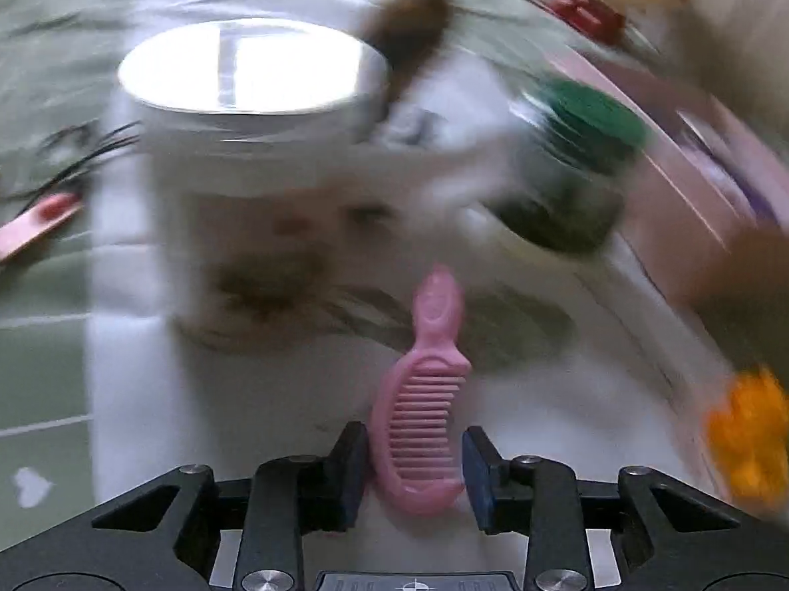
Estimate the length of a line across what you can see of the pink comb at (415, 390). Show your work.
Actual span ≈ 2.5 cm
Edge pixels: (379, 388), (459, 393)
Span in pixels = √((459 - 379)² + (393 - 388)²) = 80 px
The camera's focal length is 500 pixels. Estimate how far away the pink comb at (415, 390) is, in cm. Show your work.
Depth = focal length · actual span / span in pixels = 500 · 2.5 / 80 = 15.6 cm
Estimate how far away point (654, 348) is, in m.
0.228
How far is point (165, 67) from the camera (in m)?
0.114
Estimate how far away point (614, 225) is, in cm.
22.8
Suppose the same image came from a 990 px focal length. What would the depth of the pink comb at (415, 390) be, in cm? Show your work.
Depth = focal length · actual span / span in pixels = 990 · 2.5 / 80 = 30.9 cm
